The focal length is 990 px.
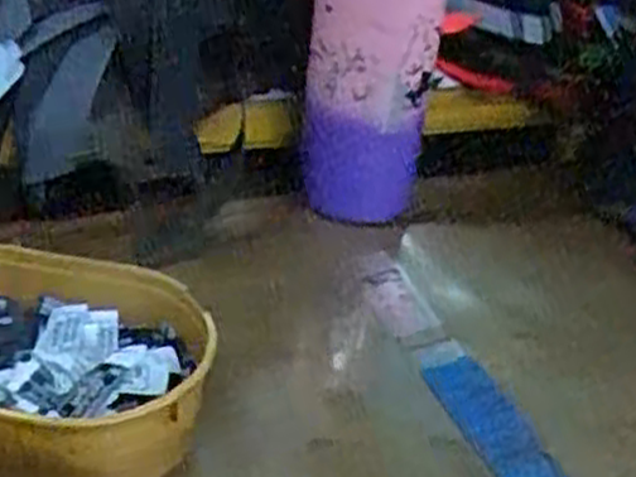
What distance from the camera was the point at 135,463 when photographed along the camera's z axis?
0.476 metres

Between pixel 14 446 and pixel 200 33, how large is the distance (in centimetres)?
47.0

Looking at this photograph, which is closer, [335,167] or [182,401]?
[182,401]

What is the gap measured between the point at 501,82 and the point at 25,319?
0.430 metres

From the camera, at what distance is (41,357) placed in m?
0.507

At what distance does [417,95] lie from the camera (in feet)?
2.227

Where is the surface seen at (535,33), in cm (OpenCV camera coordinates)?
(17.7, -16.7, 80.7)

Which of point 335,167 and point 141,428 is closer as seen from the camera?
point 141,428

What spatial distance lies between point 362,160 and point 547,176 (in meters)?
0.149

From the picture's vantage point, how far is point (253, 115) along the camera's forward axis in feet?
2.284

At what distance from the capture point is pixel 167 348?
0.527m

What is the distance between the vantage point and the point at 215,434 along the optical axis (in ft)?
1.802

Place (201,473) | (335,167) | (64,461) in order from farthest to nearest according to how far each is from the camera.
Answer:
(335,167), (201,473), (64,461)

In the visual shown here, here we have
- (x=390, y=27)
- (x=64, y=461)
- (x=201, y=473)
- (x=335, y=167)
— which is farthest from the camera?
(x=335, y=167)

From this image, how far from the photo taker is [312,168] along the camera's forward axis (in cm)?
68.4

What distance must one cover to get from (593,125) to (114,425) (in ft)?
1.450

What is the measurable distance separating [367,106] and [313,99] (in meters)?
0.043

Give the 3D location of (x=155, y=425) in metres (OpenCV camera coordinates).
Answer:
(-0.077, 0.089, 0.468)

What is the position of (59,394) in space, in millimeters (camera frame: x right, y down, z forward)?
(-130, 79, 495)

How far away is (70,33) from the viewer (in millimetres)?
665

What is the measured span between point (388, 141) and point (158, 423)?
30.3cm

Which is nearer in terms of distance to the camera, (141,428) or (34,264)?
(141,428)

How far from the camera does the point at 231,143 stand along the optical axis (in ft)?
2.341
